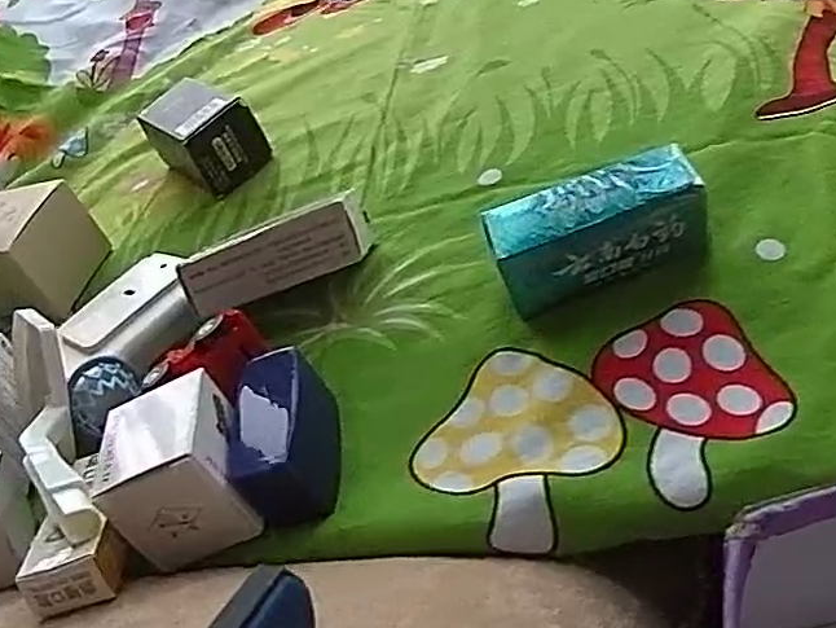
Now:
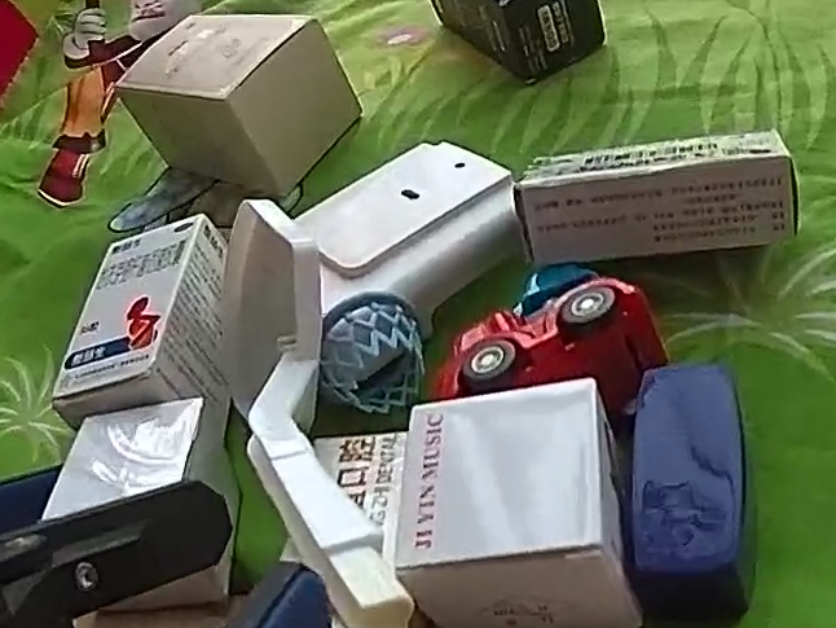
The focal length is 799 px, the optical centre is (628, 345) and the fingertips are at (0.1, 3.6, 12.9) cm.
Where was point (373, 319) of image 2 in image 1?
[100, 373]
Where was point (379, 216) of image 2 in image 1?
[111, 312]
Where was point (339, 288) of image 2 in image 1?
[79, 358]
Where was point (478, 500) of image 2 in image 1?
[138, 451]
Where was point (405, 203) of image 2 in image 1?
[126, 299]
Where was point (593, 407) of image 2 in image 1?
[202, 382]
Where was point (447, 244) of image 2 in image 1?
[151, 319]
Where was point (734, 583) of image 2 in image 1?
[321, 493]
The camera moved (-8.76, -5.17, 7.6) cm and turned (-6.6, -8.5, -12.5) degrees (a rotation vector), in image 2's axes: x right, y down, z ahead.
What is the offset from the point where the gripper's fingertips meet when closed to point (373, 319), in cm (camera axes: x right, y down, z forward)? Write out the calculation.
Same point in image 1: (100, 373)
Lens distortion: too large to triangulate
Estimated depth: about 19.8 cm
Right of the camera: about -6.6 cm
Down from the camera: about -0.7 cm
Offset = (right, down, depth) - fingertips = (-6.6, -0.7, 19.8) - (0.1, 3.6, 12.9) = (-6.7, -4.3, 6.9) cm
Between the fingers? no
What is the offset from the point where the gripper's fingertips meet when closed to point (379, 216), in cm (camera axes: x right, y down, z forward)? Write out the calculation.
Same point in image 1: (111, 312)
Lens distortion: too large to triangulate
Estimated depth: about 23.0 cm
Right of the camera: about -7.5 cm
Down from the camera: about -3.9 cm
Offset = (right, down, depth) - fingertips = (-7.5, -3.9, 23.0) - (0.1, 3.6, 12.9) = (-7.6, -7.5, 10.1) cm
Between the fingers? no
